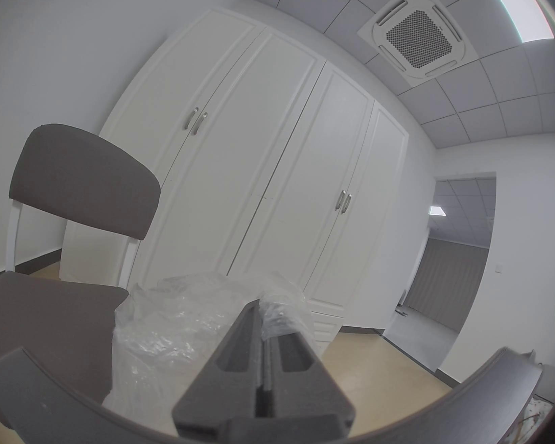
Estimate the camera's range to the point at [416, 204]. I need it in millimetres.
1962 millimetres.

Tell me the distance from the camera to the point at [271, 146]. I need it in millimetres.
731 millimetres.

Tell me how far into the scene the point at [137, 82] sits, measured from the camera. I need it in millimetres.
489 millimetres.

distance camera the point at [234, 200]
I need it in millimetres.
707 millimetres.

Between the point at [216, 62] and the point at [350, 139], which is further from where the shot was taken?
The point at [350, 139].

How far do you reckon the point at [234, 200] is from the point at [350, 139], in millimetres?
700 millimetres.

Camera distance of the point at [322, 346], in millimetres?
957 millimetres.

